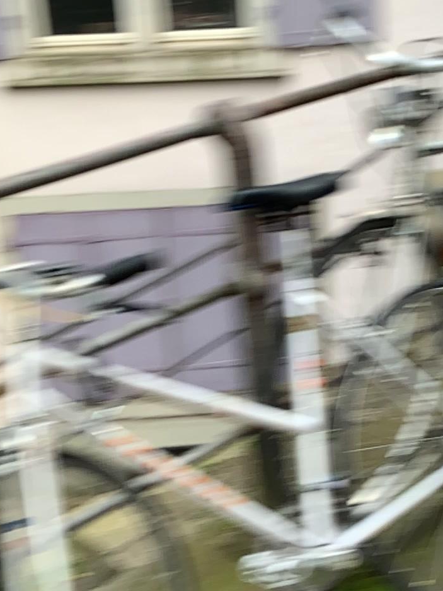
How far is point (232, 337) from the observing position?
197 cm

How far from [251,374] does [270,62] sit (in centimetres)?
61

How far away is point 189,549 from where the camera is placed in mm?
2182

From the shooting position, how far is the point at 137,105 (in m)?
1.76

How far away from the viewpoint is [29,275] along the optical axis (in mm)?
1452

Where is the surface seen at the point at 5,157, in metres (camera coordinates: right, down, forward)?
(-0.33, -0.21, 1.58)

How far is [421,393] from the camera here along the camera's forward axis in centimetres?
196

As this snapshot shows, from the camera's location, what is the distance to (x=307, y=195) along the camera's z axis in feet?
6.14

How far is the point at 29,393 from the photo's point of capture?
5.16 feet

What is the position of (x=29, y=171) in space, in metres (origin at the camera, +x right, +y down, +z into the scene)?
(-0.30, -0.19, 1.59)

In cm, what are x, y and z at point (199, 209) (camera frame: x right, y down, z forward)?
(-3, -14, 160)

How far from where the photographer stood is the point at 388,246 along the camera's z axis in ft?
7.07

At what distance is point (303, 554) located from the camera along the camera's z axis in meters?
1.79
